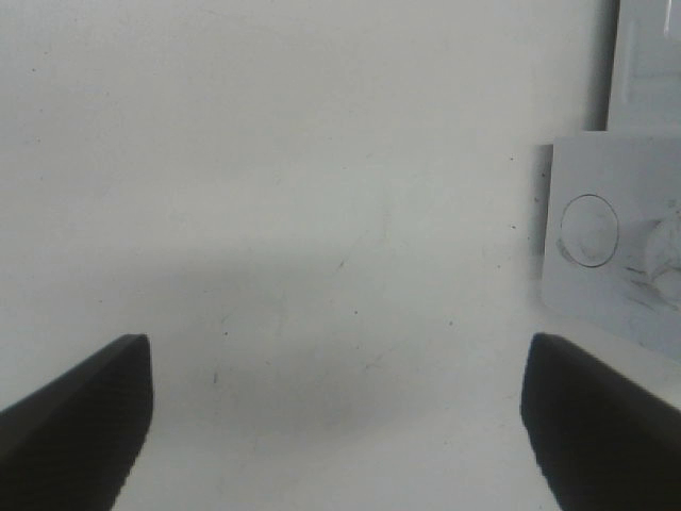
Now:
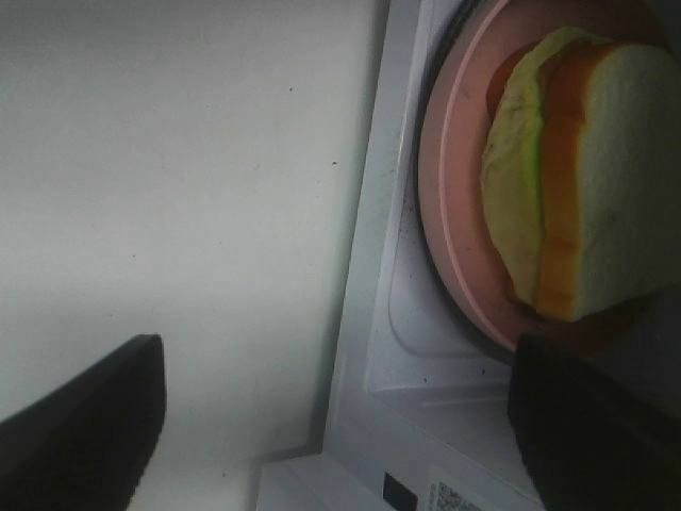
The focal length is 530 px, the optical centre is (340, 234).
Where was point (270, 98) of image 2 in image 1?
out of view
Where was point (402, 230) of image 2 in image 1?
out of view
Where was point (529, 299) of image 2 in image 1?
out of view
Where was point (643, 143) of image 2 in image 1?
out of view
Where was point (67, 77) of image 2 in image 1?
out of view
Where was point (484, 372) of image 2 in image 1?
out of view
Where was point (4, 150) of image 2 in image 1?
out of view
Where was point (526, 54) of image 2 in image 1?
out of view
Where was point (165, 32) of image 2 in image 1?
out of view
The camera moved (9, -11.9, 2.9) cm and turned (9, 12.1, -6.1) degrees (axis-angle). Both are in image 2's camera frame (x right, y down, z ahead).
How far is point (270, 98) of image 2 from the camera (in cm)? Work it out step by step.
In image 1: out of view, so can't triangulate
Depth ≈ 27.7 cm
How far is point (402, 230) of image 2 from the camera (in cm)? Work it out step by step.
In image 1: out of view, so can't triangulate
Depth ≈ 26.9 cm
